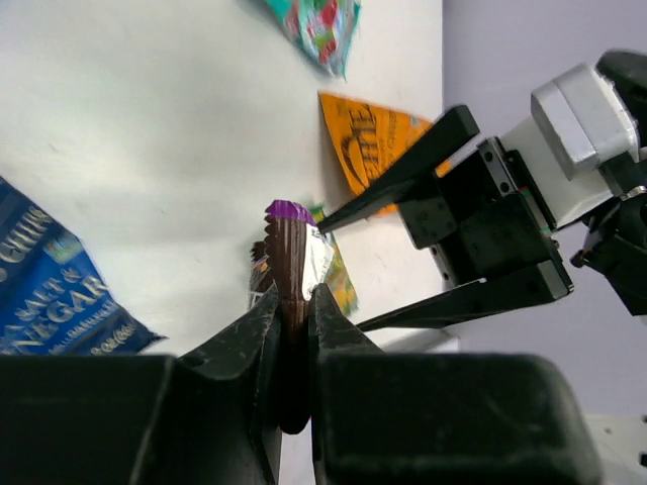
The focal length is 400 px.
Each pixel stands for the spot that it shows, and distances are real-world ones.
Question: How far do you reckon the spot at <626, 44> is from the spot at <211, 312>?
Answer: Around 29.8 in.

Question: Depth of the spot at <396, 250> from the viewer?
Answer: Around 25.7 in.

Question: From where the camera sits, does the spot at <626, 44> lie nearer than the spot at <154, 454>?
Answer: No.

